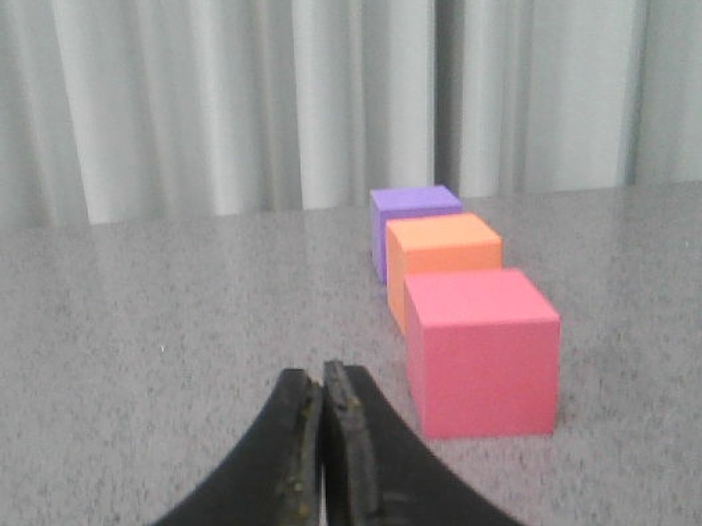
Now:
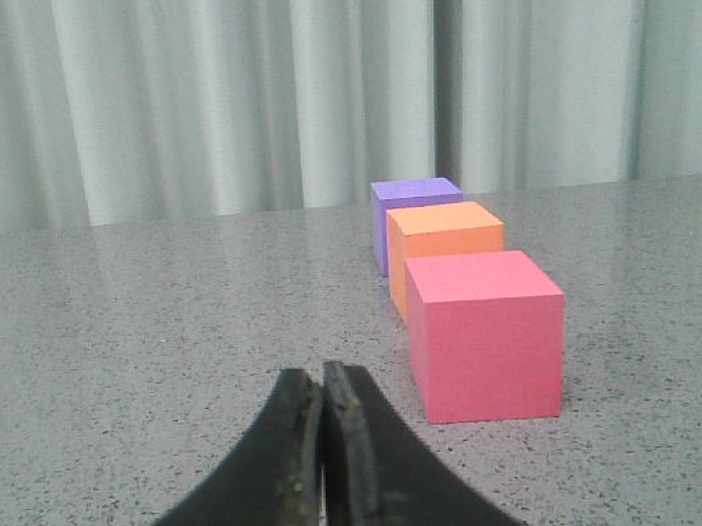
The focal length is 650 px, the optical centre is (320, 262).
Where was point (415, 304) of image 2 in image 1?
[413, 324]
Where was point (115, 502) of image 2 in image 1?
[116, 517]
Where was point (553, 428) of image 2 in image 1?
[548, 446]
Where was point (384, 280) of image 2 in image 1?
[383, 289]
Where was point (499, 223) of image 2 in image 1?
[497, 239]
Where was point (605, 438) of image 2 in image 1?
[598, 458]
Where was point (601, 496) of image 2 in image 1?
[593, 516]
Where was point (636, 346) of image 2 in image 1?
[630, 362]
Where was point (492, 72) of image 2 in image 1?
[492, 77]
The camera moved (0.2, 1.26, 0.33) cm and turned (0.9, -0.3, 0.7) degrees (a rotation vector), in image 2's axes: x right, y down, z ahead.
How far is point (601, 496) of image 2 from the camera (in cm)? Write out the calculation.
Match in image 1: (593, 516)
Lens distortion: small
With the camera's turn undone = (593, 516) rotated by (-0.9, 0.3, -0.7) degrees = (602, 525)
Parallax in y = 525 - 496 = 29 px
Pixels from centre = 525 - 262 = 263 px
Depth = (focal length · move down - pixels from centre · move ahead) / parallax = (650 · 1.26 - 263 · 0.33) / 29 = (819 - 86.79) / 29 = 732.21 / 29 = 25.2 cm
